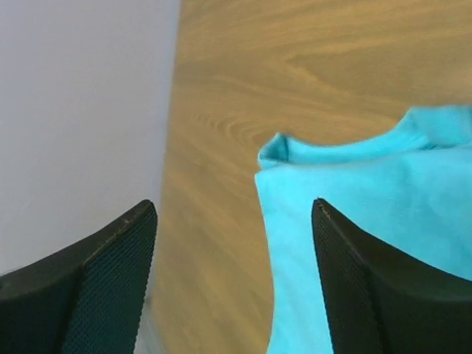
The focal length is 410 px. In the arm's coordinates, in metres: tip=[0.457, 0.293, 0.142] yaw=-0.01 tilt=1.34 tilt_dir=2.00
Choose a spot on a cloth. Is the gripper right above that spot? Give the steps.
Cloth: pixel (435, 186)
Going straight down, the gripper lands at: (421, 214)
Gap right in the image ≈ 0.010 m
Gap up in the image ≈ 0.012 m
Image right, in the arm's axes = (cos(yaw), sin(yaw)) = (cos(-0.01), sin(-0.01)) = (1.000, -0.010)
Image up, in the arm's axes = (-sin(yaw), cos(yaw)) = (0.010, 1.000)
Move = gap right · image right + gap up · image up = 0.010 · (1.000, -0.010) + 0.012 · (0.010, 1.000) = (0.010, 0.012) m
New position = tip + move = (0.457, 0.293) + (0.010, 0.012) = (0.467, 0.305) m
Distance to move = √(0.010² + 0.012²) = 0.016 m
Lined up (within 0.02 m)? 0.016 < 0.02, so yes
